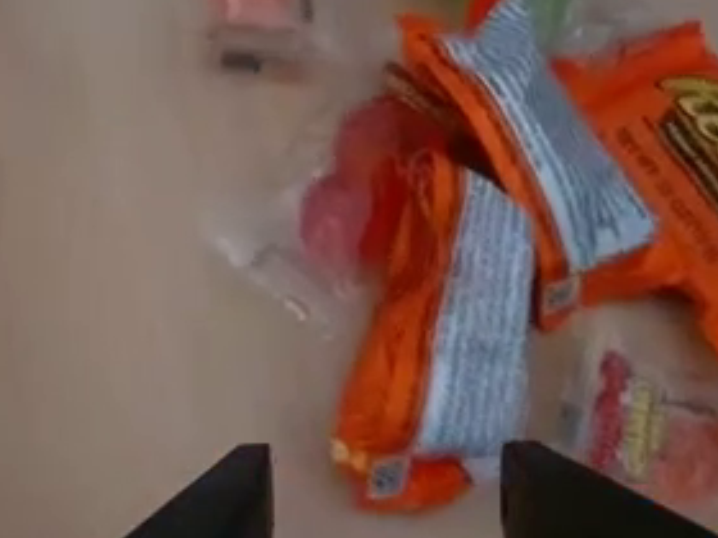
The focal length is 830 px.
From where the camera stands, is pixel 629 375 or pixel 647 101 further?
pixel 647 101

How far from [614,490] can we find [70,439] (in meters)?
0.097

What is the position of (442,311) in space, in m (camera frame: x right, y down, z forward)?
(0.015, 0.008, 0.155)

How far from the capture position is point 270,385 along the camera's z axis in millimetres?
160

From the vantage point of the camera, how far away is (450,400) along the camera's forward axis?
148 mm

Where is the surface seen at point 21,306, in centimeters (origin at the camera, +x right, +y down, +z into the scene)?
(-6.4, 0.7, 15.4)

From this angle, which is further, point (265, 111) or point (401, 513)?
point (265, 111)

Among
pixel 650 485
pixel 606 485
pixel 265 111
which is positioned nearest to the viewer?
pixel 606 485

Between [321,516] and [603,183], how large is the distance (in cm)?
9.1

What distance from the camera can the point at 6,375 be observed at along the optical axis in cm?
14.7

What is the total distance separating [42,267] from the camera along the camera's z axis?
0.519ft

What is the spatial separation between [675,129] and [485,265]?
7.0 cm

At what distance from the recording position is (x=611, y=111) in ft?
0.661

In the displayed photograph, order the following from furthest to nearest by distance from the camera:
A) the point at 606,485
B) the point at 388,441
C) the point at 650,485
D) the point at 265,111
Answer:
1. the point at 265,111
2. the point at 650,485
3. the point at 388,441
4. the point at 606,485

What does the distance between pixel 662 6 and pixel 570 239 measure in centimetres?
10.1

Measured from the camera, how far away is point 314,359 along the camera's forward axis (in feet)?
0.538

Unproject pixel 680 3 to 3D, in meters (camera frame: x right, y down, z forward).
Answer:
(0.088, -0.073, 0.242)

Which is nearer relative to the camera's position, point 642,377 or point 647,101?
point 642,377

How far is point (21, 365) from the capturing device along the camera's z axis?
0.149 meters

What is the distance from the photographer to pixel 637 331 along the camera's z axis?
187 mm

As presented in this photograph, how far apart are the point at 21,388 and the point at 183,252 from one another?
1.64 inches

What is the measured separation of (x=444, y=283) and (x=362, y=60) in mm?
69

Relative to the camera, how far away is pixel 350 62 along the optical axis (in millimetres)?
200
